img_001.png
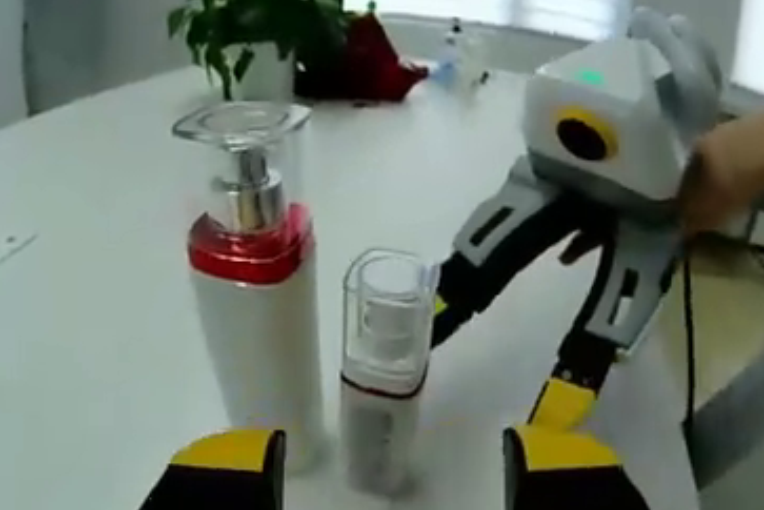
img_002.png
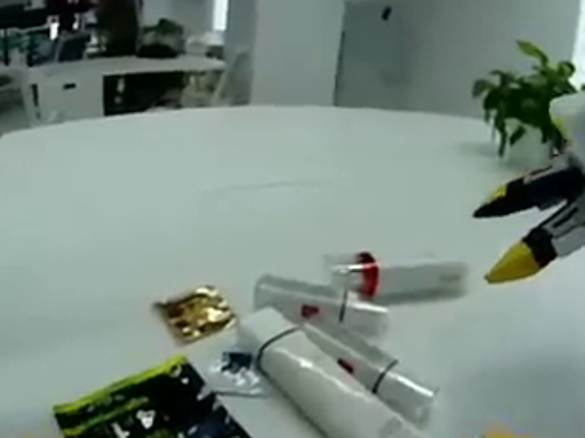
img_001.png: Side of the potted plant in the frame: left.
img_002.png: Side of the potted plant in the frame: right.
